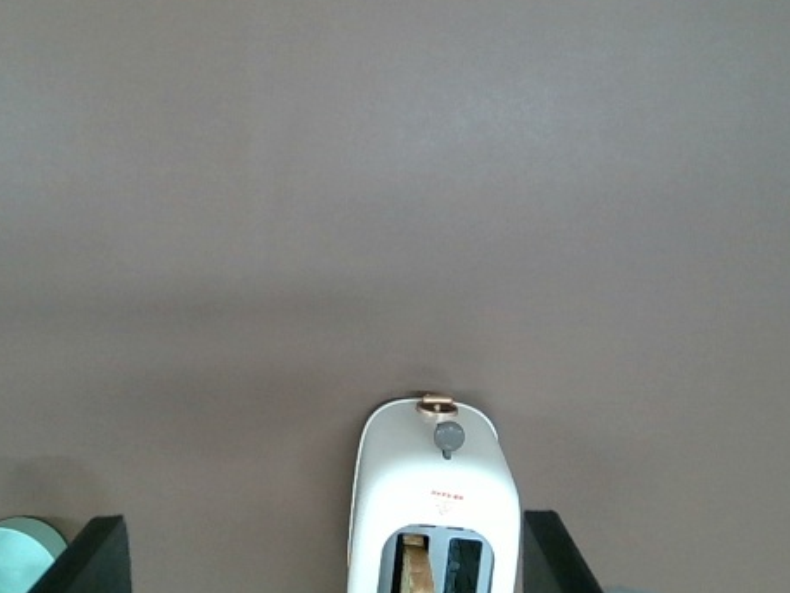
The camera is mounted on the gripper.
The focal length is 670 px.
Operator: Q: lateral offset of the cream plastic toaster at (433, 555) from the end effector's fingertips.
1) left: 6.4 cm 2) right: 6.4 cm
Robot: 2)
Operator: how much further does the gripper need to advance to be level with the cream plastic toaster at (433, 555)
1) 34.6 cm 2) 16.4 cm 3) 73.1 cm
Robot: 1)
Operator: Per the end effector's camera, does it need to go up or down to point at the cream plastic toaster at (433, 555)?
1) down 2) up
Robot: 1)
